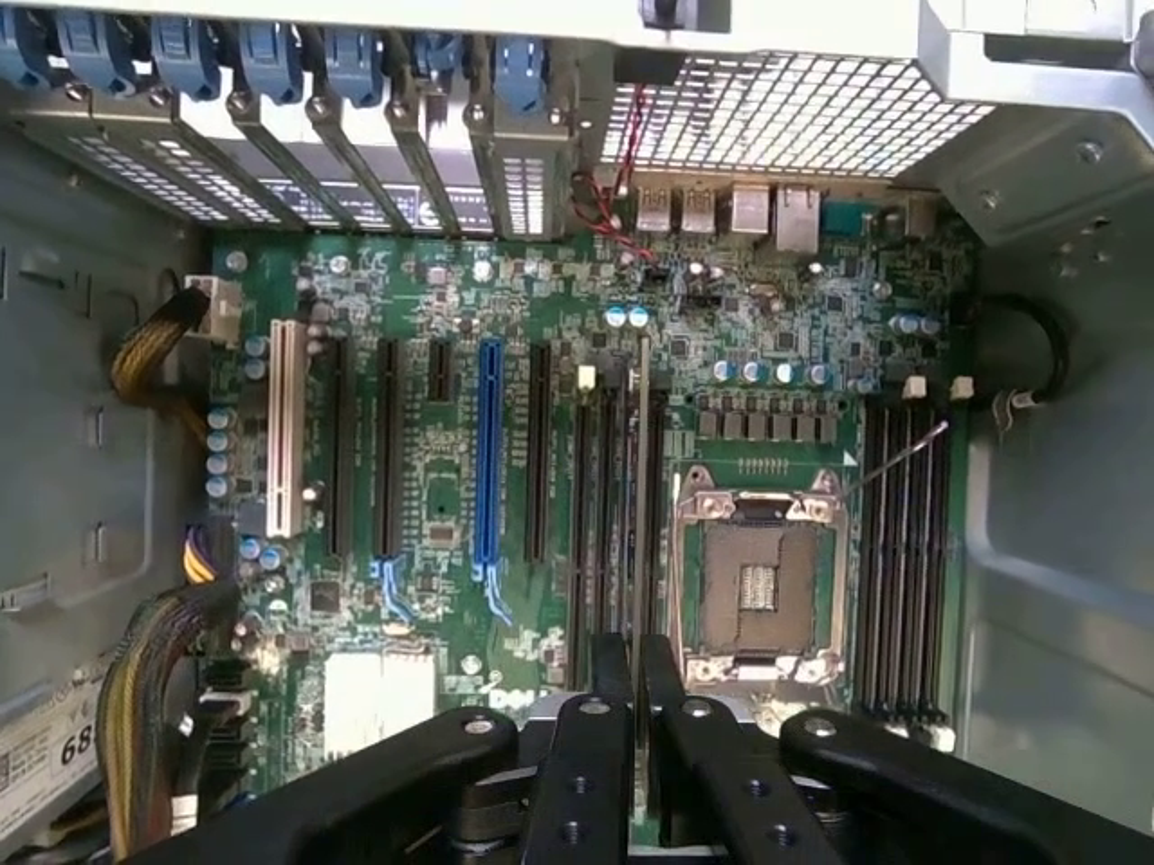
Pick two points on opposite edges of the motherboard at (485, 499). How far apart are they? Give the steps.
True span ≈ 31.4 cm
Edge pixels: (209, 515), (955, 473)
Span in the image = sqrt((955 - 209)^2 + (515 - 473)^2) = 747 px
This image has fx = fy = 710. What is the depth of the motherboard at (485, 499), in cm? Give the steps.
Distance = focal length * true span / span in the image = 710 * 31.4 / 747 = 29.8 cm
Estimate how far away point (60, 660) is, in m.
0.22
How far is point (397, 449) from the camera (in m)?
0.29
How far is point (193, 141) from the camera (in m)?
0.20
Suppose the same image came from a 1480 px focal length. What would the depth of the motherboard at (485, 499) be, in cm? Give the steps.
Distance = focal length * true span / span in the image = 1480 * 31.4 / 747 = 62.2 cm
